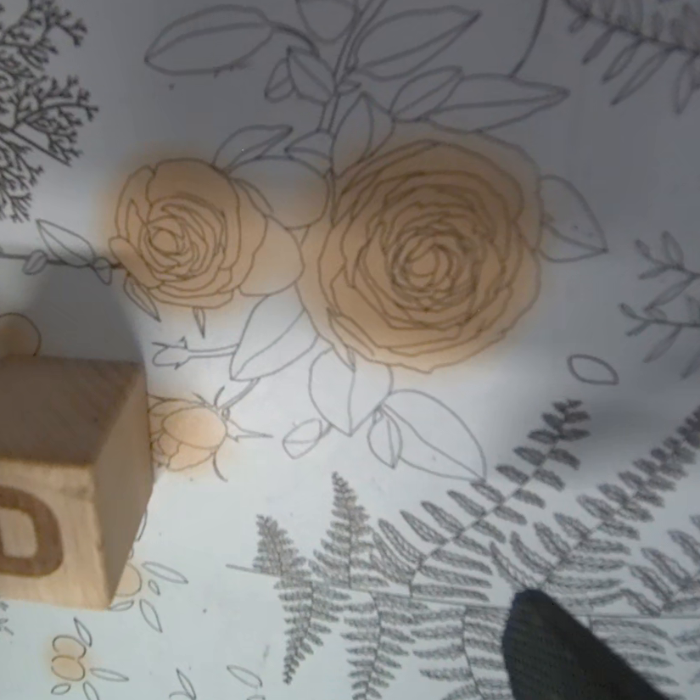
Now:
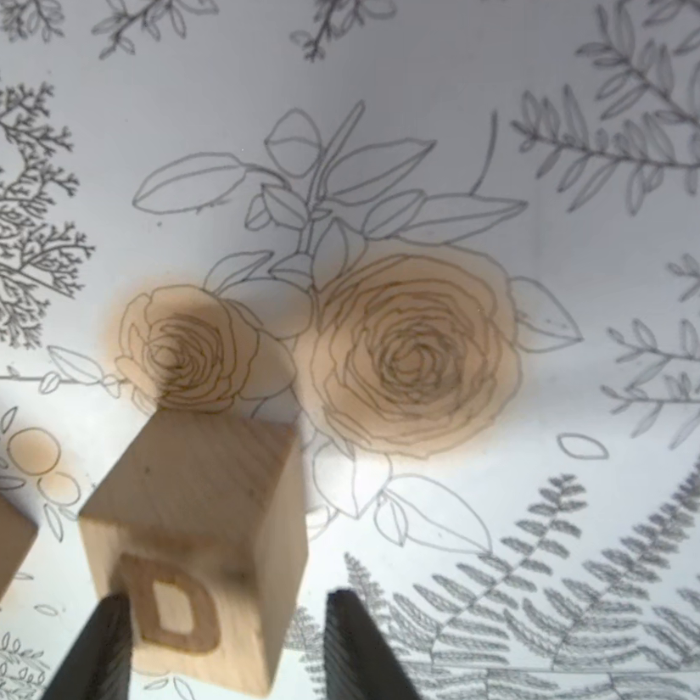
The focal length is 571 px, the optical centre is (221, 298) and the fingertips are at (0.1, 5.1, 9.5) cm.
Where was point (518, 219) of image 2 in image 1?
[557, 109]
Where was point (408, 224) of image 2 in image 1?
[440, 106]
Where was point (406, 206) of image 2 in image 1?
[441, 85]
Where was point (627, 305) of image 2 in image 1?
[658, 216]
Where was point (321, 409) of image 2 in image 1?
[325, 311]
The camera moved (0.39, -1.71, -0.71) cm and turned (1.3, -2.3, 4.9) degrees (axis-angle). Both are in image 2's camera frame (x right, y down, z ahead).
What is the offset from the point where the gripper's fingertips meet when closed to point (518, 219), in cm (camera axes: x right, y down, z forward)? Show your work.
Match in image 1: (557, 109)
Lens distortion: small
With the camera's turn undone = (557, 109) rotated by (-1.3, 2.3, -4.9) degrees = (568, 90)
Disparity in y = 90 - 219 = -129 px
Pixels from centre = 90 - 298 = -208 px
Depth = (focal length * move down - pixels from centre * move ahead) / disparity = (571 * (-1.71) - (-208) * (-0.71)) / (-129) = (-976.41 - 147.68) / (-129) = -1124.09 / (-129) = 8.7 cm
Right of the camera = (x - centre x) * depth / focal length = (518 - 221) * 8.7 / 571 = 4.5 cm
Down from the camera = (y - centre y) * depth / focal length = (219 - 298) * 8.7 / 571 = -1.2 cm
From the fingertips = (right, down, depth) - fingertips = (4.5, -1.2, 8.7) - (0.1, 5.1, 9.5) = (4.4, -6.3, -0.8) cm
Is that point where the fingertips would close? no
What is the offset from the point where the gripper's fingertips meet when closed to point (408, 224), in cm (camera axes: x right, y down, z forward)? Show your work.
Match in image 1: (440, 106)
Lens distortion: small
With the camera's turn undone = (440, 106) rotated by (-1.3, 2.3, -4.9) degrees = (448, 98)
Disparity in y = 98 - 224 = -126 px
Pixels from centre = 98 - 298 = -200 px
Depth = (focal length * move down - pixels from centre * move ahead) / disparity = (571 * (-1.71) - (-200) * (-0.71)) / (-126) = (-976.41 - 142) / (-126) = -1118.41 / (-126) = 8.9 cm
Right of the camera = (x - centre x) * depth / focal length = (408 - 221) * 8.9 / 571 = 2.9 cm
Down from the camera = (y - centre y) * depth / focal length = (224 - 298) * 8.9 / 571 = -1.2 cm
From the fingertips = (right, down, depth) - fingertips = (2.9, -1.2, 8.9) - (0.1, 5.1, 9.5) = (2.8, -6.3, -0.6) cm
Is that point where the fingertips would close? no
